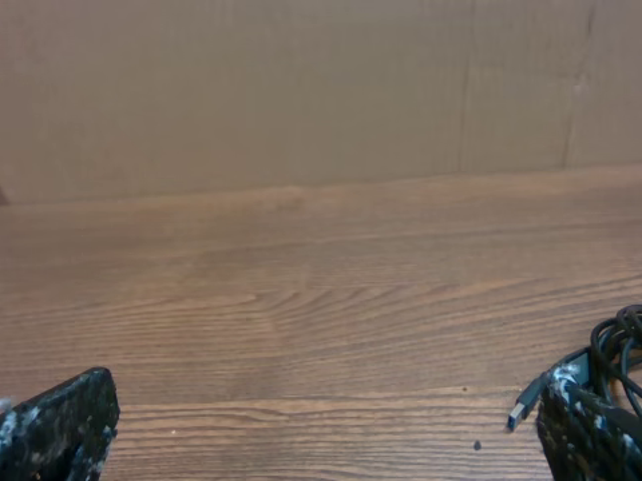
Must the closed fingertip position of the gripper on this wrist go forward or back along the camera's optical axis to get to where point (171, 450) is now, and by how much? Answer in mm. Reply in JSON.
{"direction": "forward", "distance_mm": 179}

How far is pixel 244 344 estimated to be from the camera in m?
0.351

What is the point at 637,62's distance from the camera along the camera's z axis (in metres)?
0.531

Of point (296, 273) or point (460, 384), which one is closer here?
point (460, 384)

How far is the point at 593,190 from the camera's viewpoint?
1.738ft

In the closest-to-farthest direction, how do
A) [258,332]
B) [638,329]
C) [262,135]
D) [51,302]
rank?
1. [638,329]
2. [258,332]
3. [51,302]
4. [262,135]

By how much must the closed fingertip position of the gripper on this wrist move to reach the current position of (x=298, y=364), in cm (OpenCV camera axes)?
(-1.8, 5.9, 23.3)

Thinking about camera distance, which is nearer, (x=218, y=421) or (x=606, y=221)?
(x=218, y=421)

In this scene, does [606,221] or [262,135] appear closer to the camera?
[606,221]

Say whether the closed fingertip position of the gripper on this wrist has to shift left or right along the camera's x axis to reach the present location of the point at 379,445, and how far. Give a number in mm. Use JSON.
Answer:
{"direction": "right", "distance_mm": 34}

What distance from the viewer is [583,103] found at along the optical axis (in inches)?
21.91

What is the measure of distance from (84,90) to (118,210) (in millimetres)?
160

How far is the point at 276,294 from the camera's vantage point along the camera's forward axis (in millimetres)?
404

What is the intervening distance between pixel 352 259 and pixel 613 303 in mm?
232

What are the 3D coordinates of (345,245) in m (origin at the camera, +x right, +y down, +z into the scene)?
(0.027, 0.005, 0.469)

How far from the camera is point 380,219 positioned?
513mm

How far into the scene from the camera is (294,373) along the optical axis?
0.319 metres

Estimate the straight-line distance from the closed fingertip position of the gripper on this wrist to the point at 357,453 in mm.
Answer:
191

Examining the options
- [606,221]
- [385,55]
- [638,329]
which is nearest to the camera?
[638,329]

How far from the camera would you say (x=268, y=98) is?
0.567 meters

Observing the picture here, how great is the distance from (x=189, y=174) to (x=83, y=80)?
173 millimetres

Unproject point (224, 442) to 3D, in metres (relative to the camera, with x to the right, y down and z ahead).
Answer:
(-0.061, 0.128, 0.276)

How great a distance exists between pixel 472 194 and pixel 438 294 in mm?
217

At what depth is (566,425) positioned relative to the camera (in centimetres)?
8.3

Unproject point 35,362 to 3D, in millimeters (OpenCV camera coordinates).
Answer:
(-232, 99, 356)

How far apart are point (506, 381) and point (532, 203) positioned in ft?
0.948

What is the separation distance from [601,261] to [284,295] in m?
0.302
